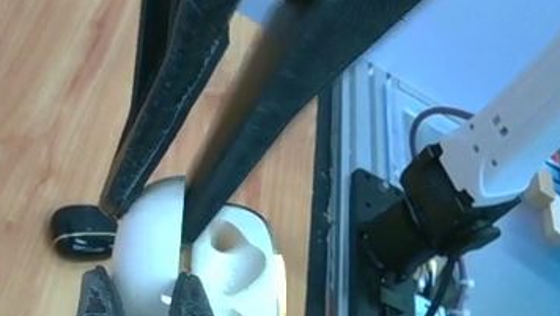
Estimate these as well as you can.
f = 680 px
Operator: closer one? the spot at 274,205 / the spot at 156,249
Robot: The spot at 156,249
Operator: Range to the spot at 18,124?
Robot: 0.533 metres
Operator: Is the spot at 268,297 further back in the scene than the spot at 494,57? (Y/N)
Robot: N
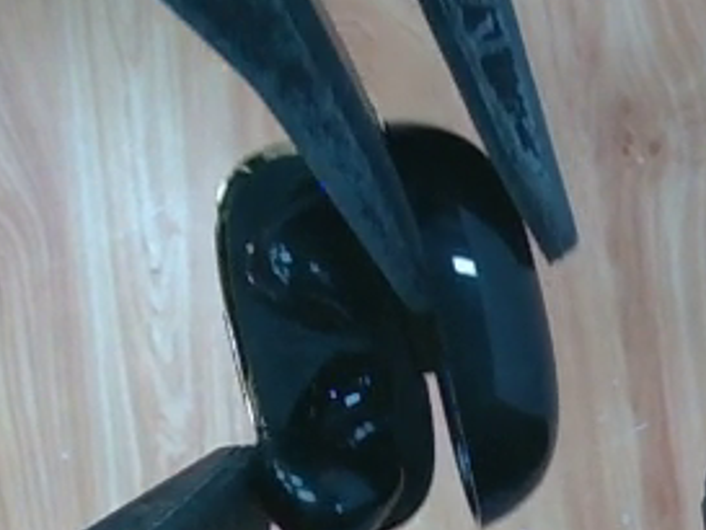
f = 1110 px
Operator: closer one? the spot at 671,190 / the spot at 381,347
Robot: The spot at 381,347
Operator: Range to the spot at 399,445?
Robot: 0.148 metres
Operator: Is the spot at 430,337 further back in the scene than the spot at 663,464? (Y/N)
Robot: N
